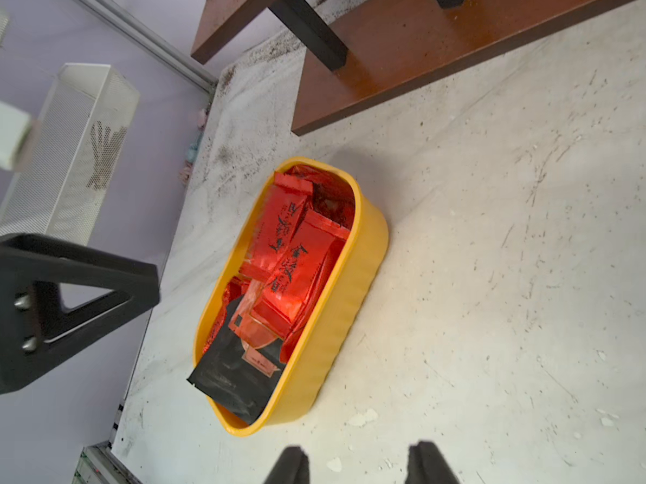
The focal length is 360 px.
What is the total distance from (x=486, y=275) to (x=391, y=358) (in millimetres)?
105

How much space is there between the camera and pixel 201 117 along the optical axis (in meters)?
0.84

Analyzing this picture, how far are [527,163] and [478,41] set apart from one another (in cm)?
12.8

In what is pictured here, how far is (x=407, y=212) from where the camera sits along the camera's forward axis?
13.73 inches

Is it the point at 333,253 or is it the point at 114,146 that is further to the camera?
the point at 114,146

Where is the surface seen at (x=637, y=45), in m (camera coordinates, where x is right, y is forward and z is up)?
(0.229, 0.250, 0.133)

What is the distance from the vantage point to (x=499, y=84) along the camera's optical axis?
0.32 metres

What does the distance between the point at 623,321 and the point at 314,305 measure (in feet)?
0.73

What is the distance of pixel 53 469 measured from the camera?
664mm

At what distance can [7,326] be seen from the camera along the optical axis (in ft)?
0.63

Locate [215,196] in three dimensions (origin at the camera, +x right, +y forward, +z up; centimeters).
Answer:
(-17.9, 64.7, 7.2)

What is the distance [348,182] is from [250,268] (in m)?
0.13

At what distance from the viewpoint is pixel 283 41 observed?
646mm

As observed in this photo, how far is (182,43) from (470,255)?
73.5cm

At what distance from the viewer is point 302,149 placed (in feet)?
1.67

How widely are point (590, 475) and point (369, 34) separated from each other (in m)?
0.46

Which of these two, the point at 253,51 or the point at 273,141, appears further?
the point at 253,51

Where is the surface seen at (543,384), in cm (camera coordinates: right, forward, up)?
(14.7, 22.7, -8.8)

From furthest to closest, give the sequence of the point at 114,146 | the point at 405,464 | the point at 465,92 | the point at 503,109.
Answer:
the point at 114,146 > the point at 465,92 > the point at 503,109 > the point at 405,464

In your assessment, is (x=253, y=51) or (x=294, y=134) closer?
(x=294, y=134)

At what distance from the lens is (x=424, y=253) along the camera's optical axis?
1.055 feet

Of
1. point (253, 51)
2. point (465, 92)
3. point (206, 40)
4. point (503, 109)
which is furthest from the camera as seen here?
point (253, 51)

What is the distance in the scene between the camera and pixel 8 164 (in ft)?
0.69
